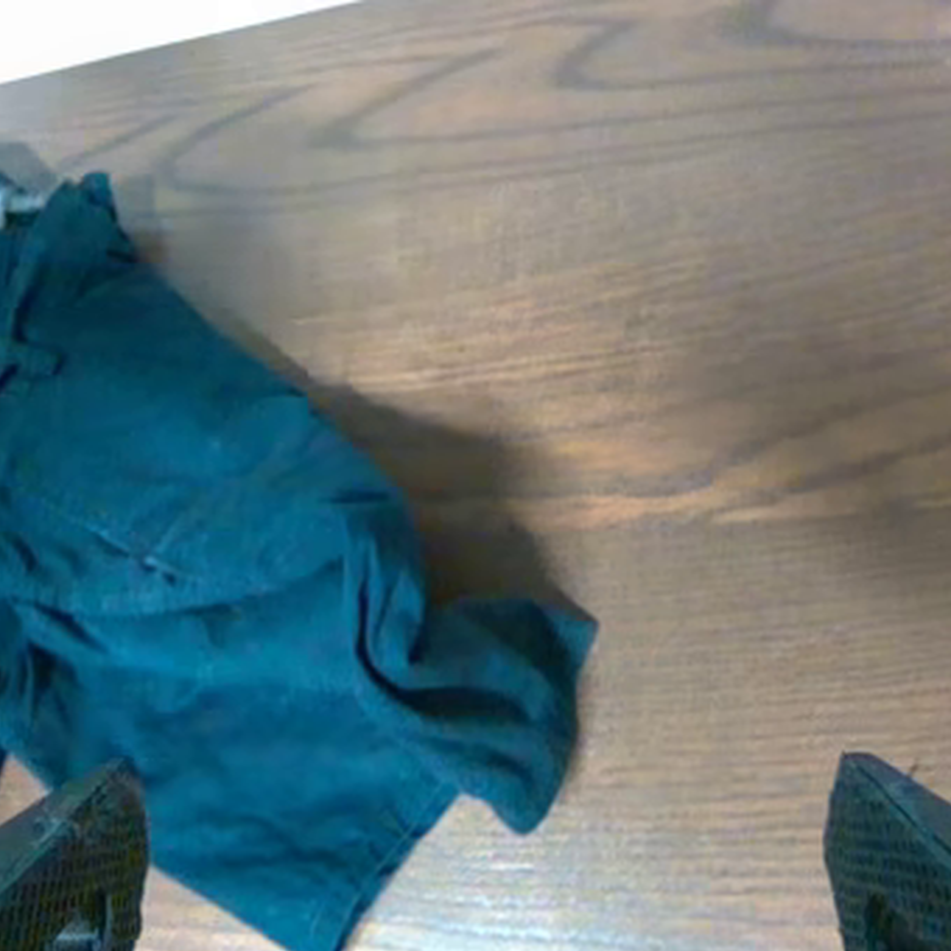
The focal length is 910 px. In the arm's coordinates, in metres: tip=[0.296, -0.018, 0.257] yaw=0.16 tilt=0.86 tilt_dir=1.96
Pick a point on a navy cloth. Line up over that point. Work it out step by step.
Navy cloth: at (54, 558)
Spot straight below the gripper: (665, 870)
Error right in the image ≈ -0.248 m
Error up in the image ≈ 0.123 m
Image right, in the arm's axes = (cos(yaw), sin(yaw)) = (cos(0.16), sin(0.16)) = (0.987, 0.159)
Image up, in the arm's axes = (-sin(yaw), cos(yaw)) = (-0.159, 0.987)
Move = error right × image right + error up × image up = -0.248 × (0.987, 0.159) + 0.123 × (-0.159, 0.987) = (-0.264, 0.082) m
Goal = tip + move = (0.296, -0.018) + (-0.264, 0.082) = (0.032, 0.064) m
Distance to move = √((-0.264)² + 0.082²) = 0.276 m
Lined up to begin with (within 0.02 m)? 0.276 ≥ 0.02, so no
